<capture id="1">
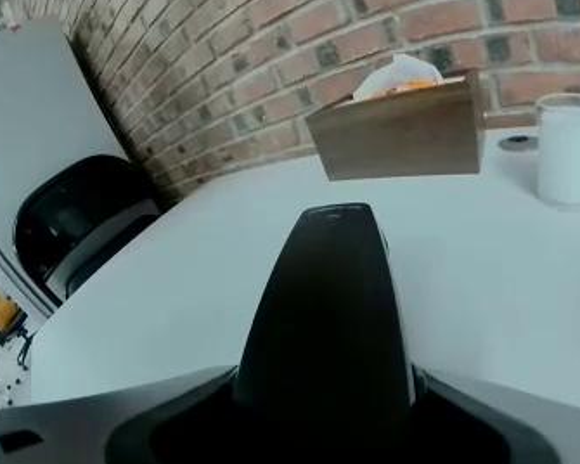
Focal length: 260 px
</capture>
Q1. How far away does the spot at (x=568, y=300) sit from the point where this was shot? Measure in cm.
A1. 9.5 cm

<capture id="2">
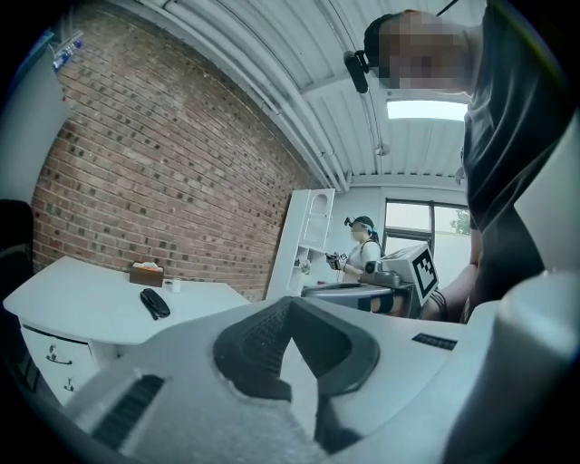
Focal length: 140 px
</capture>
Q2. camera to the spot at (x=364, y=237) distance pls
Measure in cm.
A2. 115.0 cm

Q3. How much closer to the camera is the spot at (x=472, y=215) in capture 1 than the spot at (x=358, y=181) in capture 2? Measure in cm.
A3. 229.5 cm

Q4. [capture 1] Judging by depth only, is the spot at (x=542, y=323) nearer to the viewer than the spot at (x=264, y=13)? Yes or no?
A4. Yes

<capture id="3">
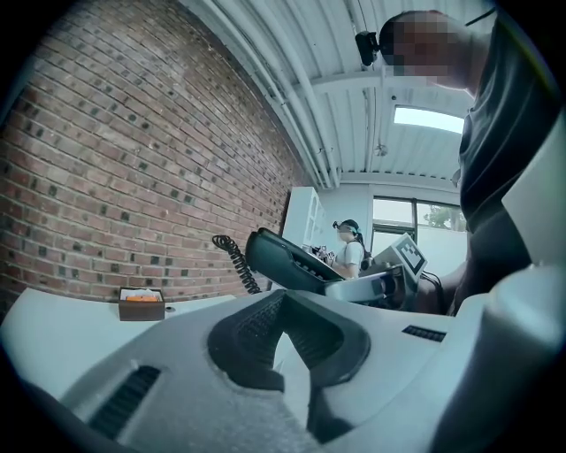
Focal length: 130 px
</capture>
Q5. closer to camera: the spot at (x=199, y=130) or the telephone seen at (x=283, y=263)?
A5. The telephone seen at (x=283, y=263)

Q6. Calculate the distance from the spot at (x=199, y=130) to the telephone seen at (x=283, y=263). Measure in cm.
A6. 90.4 cm

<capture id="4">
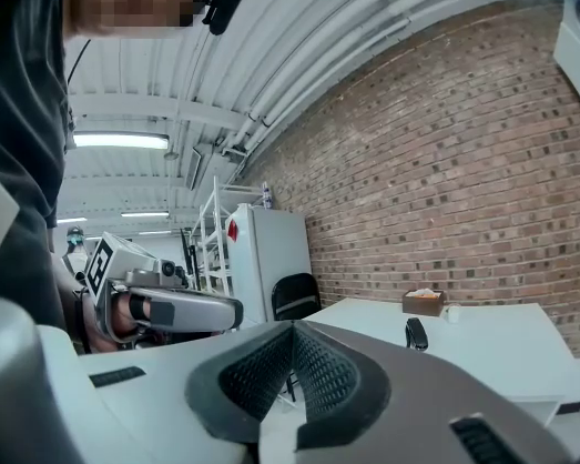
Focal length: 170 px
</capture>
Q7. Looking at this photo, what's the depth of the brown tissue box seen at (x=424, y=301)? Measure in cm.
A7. 65.2 cm

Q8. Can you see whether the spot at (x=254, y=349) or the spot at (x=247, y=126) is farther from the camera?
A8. The spot at (x=247, y=126)

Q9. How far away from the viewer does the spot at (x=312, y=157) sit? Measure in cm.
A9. 148.2 cm

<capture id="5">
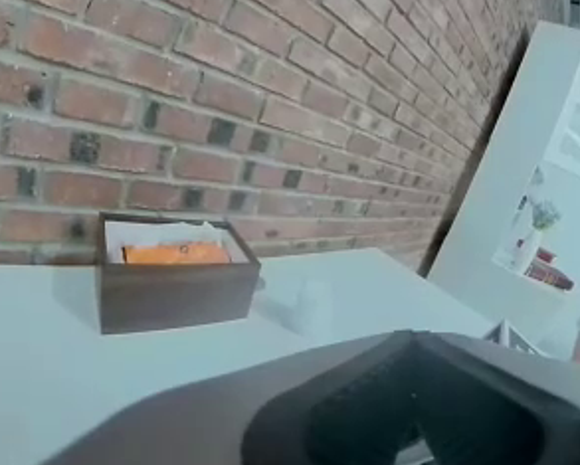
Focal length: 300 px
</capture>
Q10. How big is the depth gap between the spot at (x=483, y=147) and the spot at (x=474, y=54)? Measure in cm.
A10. 45.3 cm

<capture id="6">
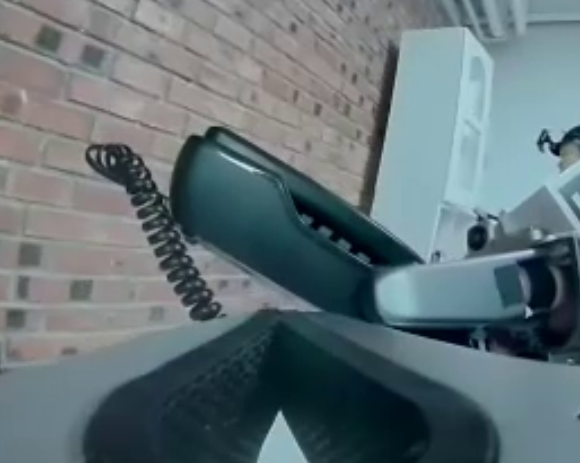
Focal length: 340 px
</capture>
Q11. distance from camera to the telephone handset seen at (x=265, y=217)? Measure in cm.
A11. 15.7 cm

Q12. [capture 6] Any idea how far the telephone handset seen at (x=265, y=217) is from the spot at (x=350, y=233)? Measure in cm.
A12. 4.5 cm

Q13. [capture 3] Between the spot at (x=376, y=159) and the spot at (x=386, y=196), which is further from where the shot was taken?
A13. The spot at (x=386, y=196)

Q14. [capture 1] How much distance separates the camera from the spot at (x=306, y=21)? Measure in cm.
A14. 37.9 cm

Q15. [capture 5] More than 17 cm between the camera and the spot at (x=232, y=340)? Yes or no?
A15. Yes

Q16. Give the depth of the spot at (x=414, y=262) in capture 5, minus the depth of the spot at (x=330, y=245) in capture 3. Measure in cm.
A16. -104.0 cm

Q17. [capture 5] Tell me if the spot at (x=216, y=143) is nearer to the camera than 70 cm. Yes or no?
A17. Yes

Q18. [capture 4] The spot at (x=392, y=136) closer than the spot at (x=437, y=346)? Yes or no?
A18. No

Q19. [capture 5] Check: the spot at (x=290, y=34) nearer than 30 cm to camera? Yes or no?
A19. No

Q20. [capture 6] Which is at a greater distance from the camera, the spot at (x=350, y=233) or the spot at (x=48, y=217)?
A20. The spot at (x=48, y=217)

